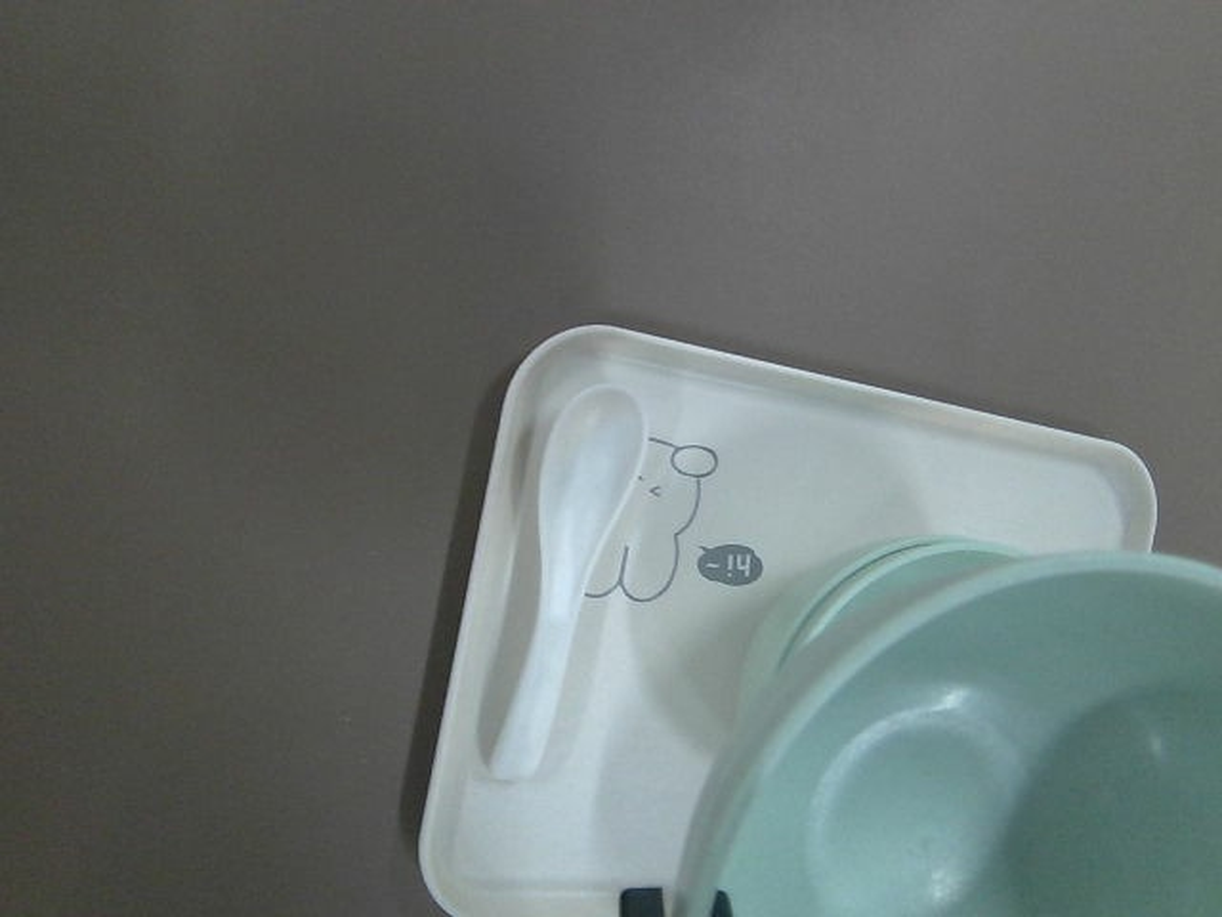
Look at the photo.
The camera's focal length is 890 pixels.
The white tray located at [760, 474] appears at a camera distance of 35.3 centimeters.
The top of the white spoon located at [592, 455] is 2.2 centimeters above the table.
